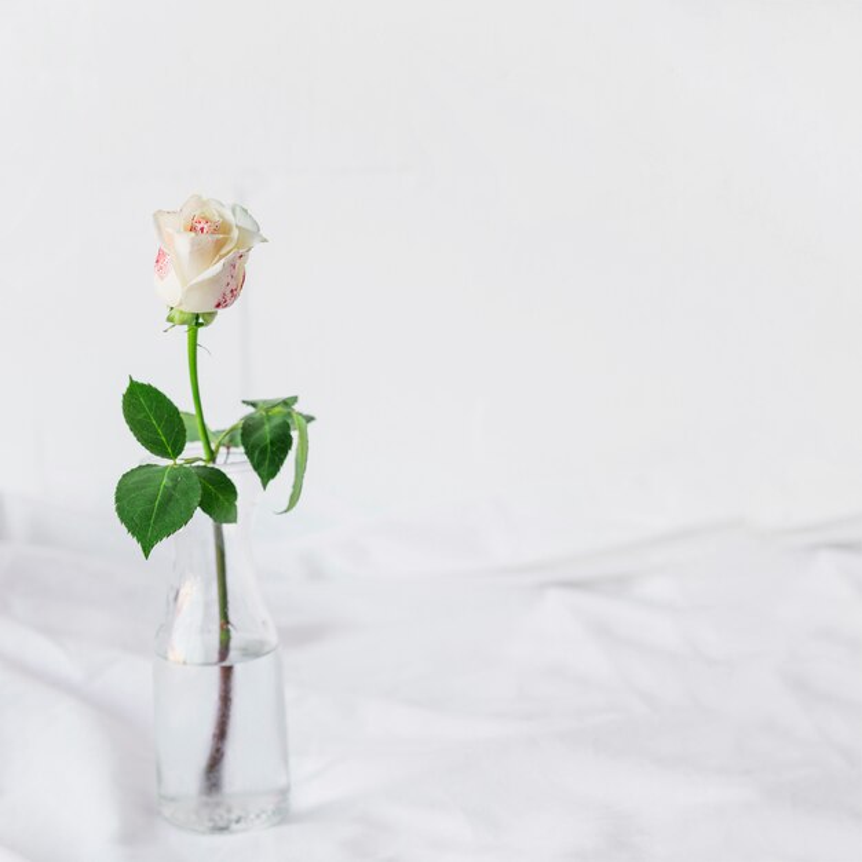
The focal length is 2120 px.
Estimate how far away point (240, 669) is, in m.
1.06
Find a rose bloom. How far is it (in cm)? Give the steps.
Location: (203, 254)
Edge pixels: (183, 310), (221, 201)
Apparent span = √((221 - 183)² + (310 - 201)²) = 115 px
True span ≈ 5.4 cm
Distance from the camera = focal length × true span / apparent span = 2120 × 5.4 / 115 = 99.5 cm
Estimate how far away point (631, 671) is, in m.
1.33
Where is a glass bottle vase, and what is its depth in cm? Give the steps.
Location: (221, 680)
Edge pixels: (218, 466), (221, 829)
Apparent span = √((221 - 218)² + (829 - 466)²) = 363 px
True span ≈ 18.2 cm
Distance from the camera = focal length × true span / apparent span = 2120 × 18.2 / 363 = 106.3 cm
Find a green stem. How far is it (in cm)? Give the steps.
Location: (222, 594)
Edge pixels: (197, 321), (218, 792)
Apparent span = √((218 - 197)² + (792 - 321)²) = 471 px
True span ≈ 23.6 cm
Distance from the camera = focal length × true span / apparent span = 2120 × 23.6 / 471 = 106.2 cm
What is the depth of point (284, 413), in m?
1.02
